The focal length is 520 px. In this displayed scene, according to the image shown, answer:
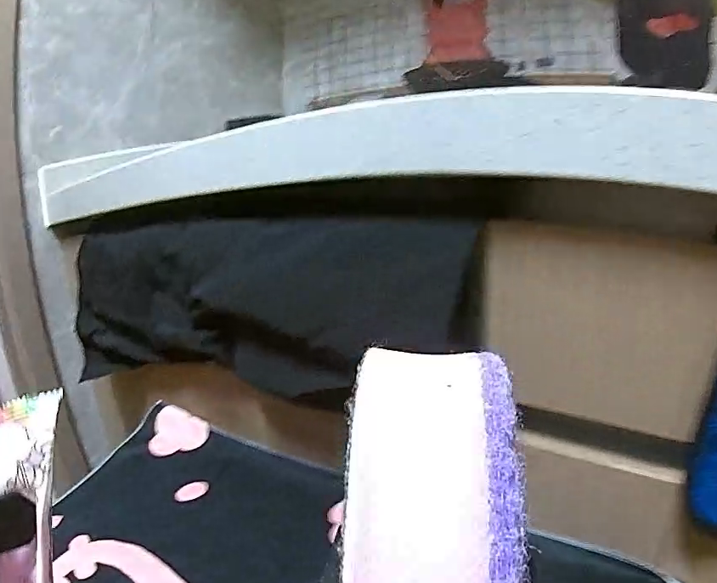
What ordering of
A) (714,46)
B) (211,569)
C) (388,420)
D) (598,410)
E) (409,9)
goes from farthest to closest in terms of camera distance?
(409,9) > (714,46) > (211,569) > (598,410) > (388,420)

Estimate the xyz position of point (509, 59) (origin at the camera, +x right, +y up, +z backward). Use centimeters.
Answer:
(24.9, 42.7, -84.8)

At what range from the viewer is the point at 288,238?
0.431 meters

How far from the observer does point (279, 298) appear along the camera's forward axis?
420 millimetres

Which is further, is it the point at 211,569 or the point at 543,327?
the point at 211,569

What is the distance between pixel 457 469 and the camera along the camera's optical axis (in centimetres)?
8.2

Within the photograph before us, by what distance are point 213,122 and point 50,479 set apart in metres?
1.036

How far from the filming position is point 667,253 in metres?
0.266

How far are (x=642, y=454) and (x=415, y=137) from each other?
10.21 inches

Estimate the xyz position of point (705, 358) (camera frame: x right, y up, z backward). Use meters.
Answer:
(0.204, -0.031, -0.259)

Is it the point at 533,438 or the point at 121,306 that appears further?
the point at 121,306

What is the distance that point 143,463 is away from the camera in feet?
1.841

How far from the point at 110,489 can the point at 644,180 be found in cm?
58.0

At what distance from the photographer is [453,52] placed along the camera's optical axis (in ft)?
2.997

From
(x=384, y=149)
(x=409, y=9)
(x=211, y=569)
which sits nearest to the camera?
(x=384, y=149)

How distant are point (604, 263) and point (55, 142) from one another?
0.898 metres

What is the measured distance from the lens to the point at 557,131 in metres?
0.269

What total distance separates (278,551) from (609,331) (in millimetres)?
314

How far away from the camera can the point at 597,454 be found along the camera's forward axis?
1.059 feet

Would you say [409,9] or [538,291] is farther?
[409,9]

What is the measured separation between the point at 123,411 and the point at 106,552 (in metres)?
0.439

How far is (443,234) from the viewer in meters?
0.344

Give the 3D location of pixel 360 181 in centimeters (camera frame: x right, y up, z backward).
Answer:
(0.0, 8.5, -39.9)
